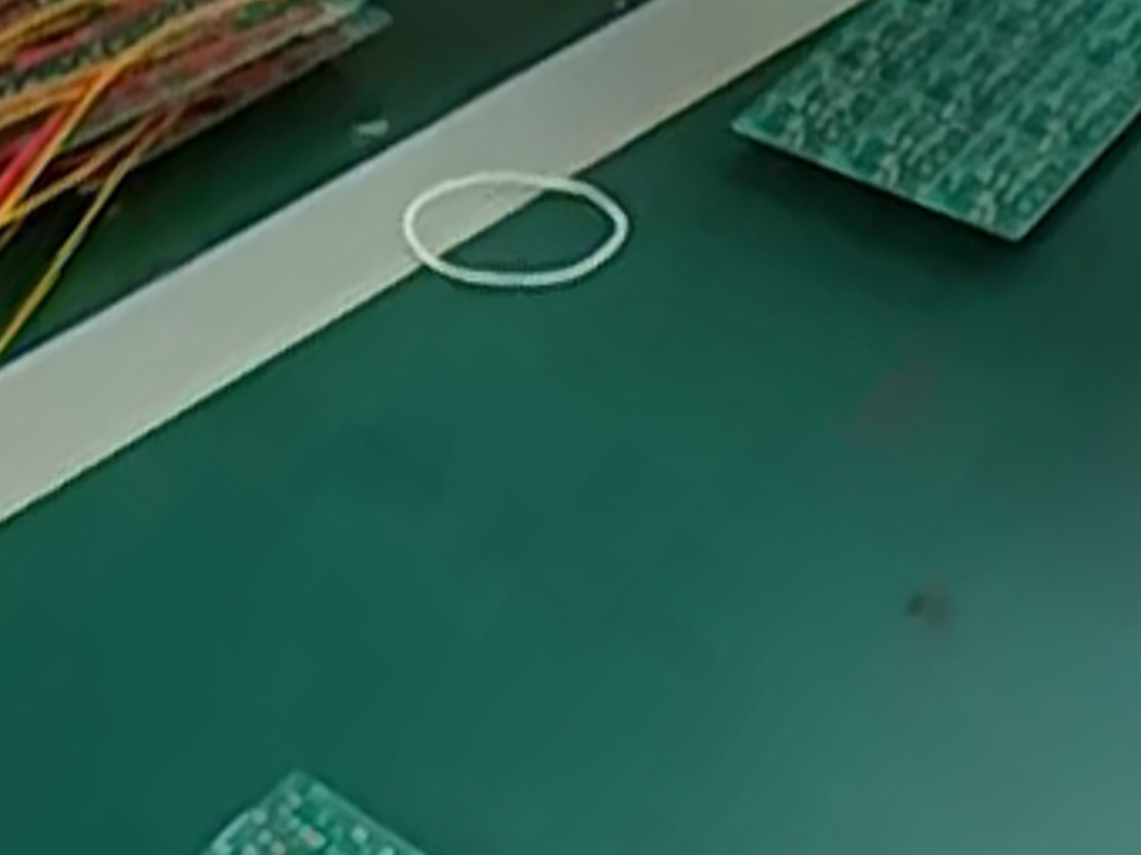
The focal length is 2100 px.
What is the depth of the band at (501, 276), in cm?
49.7
